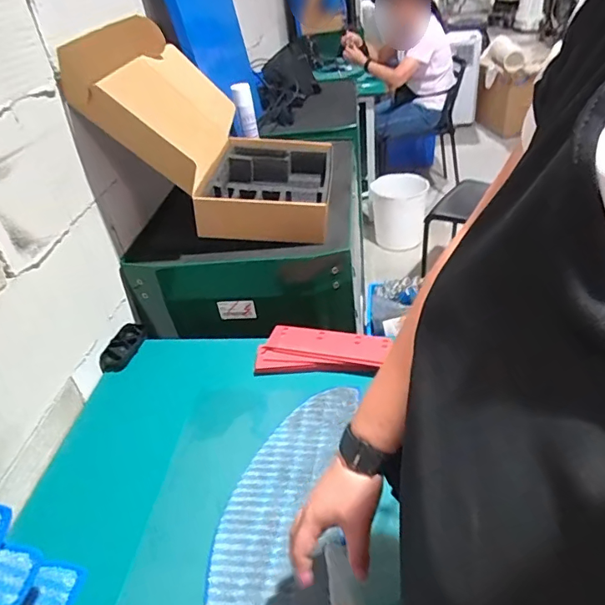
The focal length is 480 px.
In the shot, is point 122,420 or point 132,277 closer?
point 122,420

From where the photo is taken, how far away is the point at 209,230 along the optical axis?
3.170 ft

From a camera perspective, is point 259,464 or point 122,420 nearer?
point 259,464

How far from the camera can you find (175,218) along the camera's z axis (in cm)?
107.4

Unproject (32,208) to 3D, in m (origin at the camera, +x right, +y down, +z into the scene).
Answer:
(-0.419, -0.145, 0.774)

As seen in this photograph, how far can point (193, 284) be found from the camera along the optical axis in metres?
1.03

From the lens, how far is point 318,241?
1.00 m

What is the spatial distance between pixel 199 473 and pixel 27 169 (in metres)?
0.56

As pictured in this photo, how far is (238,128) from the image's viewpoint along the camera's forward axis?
1.29 m

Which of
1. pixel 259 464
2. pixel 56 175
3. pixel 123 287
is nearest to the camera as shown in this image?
pixel 259 464

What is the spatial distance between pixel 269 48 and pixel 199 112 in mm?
1676

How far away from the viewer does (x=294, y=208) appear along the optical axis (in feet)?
3.14

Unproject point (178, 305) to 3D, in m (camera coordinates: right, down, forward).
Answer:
(-0.276, 0.007, 1.086)

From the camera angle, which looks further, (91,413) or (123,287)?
(123,287)

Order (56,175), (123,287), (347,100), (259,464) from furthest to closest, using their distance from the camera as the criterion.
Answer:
(347,100)
(123,287)
(56,175)
(259,464)

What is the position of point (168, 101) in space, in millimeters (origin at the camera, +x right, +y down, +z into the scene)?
(-315, -475, 1179)

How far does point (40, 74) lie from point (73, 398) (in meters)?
0.54

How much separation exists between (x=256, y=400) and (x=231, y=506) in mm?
284

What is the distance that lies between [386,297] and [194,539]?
1172 millimetres

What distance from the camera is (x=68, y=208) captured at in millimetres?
856

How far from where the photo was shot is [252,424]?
90.5 cm

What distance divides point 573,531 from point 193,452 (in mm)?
784

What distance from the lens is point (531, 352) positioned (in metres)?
0.18
